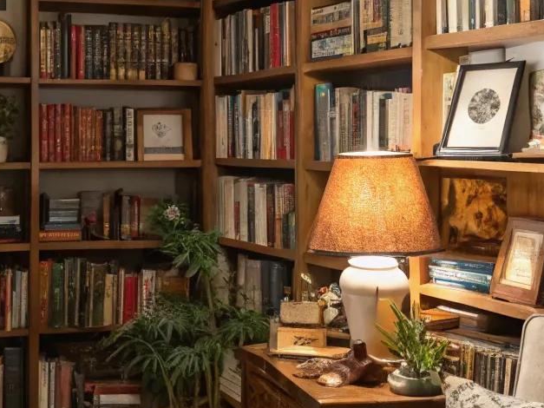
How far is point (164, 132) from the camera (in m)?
4.26
